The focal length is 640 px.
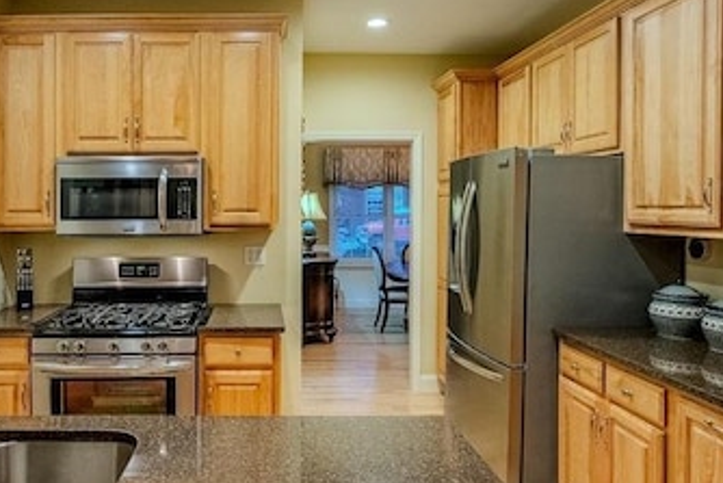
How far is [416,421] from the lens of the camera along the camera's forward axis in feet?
5.50

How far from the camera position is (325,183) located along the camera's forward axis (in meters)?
9.35

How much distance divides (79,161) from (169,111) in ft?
1.74

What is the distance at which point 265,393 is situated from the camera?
293cm

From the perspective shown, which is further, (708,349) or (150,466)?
(708,349)

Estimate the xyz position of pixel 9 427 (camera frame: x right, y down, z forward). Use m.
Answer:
(-0.86, 0.46, 1.45)

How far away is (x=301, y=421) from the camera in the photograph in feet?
5.38

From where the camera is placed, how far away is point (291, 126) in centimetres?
349

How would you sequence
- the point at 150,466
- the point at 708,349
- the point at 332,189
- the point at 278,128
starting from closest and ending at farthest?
the point at 150,466, the point at 708,349, the point at 278,128, the point at 332,189

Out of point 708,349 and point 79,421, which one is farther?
point 708,349

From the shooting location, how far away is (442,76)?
4.96 meters

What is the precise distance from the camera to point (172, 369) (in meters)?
2.79

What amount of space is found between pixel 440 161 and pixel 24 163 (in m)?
3.01

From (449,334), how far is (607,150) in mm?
1326

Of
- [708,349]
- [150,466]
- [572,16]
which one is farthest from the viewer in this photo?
[572,16]

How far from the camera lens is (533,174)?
3.12 meters

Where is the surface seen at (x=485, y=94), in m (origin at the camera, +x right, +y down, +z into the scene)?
(0.85, -1.05, 4.74)

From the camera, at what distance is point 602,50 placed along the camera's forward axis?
333cm

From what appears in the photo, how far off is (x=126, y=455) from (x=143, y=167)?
1965 mm

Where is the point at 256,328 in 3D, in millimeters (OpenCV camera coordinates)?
(-495, 399, 2902)

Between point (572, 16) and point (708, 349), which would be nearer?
point (708, 349)

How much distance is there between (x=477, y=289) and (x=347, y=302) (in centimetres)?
648

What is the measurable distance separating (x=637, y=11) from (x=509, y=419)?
192 centimetres
